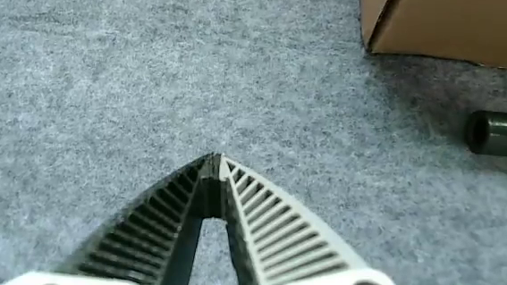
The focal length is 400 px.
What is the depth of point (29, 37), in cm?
19.5
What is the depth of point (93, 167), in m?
0.167
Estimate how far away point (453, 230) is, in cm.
15.5
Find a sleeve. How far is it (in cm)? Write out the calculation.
Position in the image: (493, 132)
Opposite edges: (491, 155), (495, 111)
Size in pixels = sqrt((495 - 491)^2 + (155 - 111)^2) = 44 px
Actual size ≈ 1.8 cm
Distance = focal length * actual size / size in pixels = 400 * 1.8 / 44 = 16.4 cm
